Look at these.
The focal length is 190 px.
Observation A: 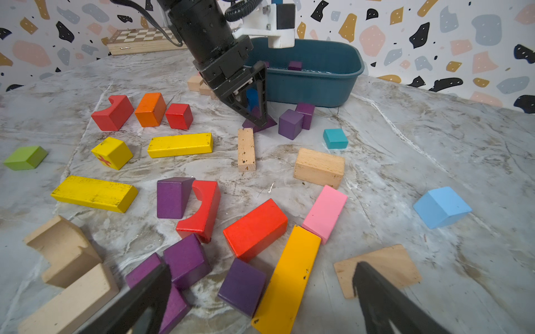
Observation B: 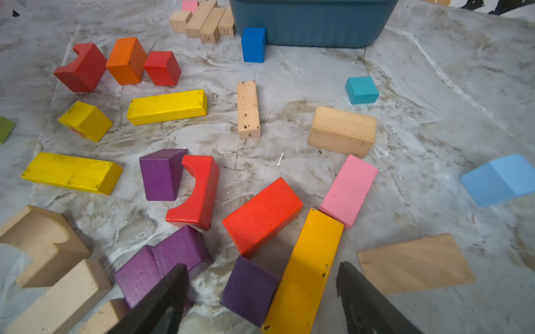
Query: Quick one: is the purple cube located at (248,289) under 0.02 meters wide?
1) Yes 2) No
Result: 2
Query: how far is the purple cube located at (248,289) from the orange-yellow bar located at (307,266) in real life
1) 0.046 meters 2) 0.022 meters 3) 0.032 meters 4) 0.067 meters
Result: 1
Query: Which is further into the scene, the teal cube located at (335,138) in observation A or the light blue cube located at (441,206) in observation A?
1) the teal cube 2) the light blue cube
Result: 1
